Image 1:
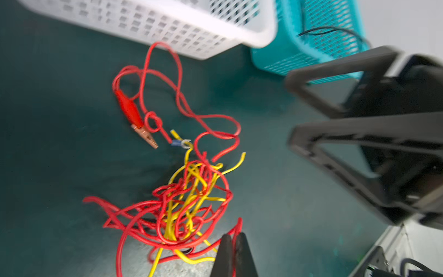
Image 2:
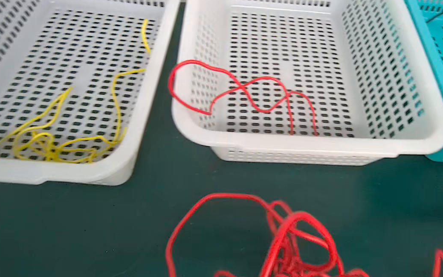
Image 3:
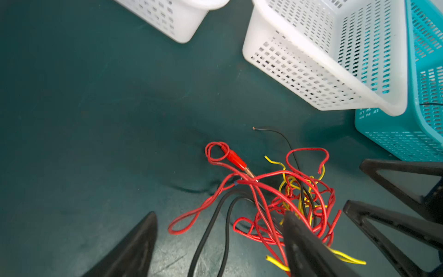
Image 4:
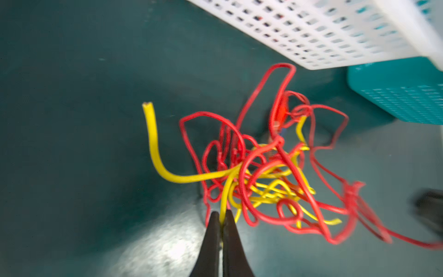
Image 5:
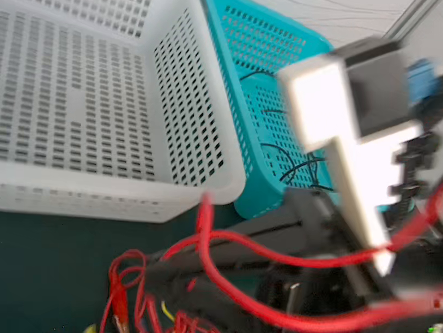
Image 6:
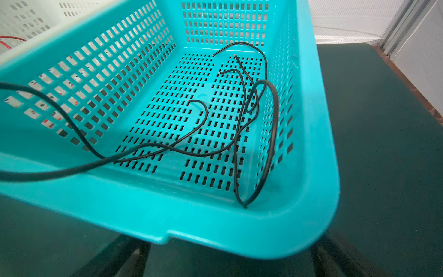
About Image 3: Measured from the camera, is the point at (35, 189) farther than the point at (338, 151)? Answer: No
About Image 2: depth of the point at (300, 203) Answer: 32.1 centimetres, roughly.
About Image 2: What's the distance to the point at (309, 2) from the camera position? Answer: It's roughly 47.6 centimetres from the lens.
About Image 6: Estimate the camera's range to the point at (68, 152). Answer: I'd estimate 16.9 centimetres.
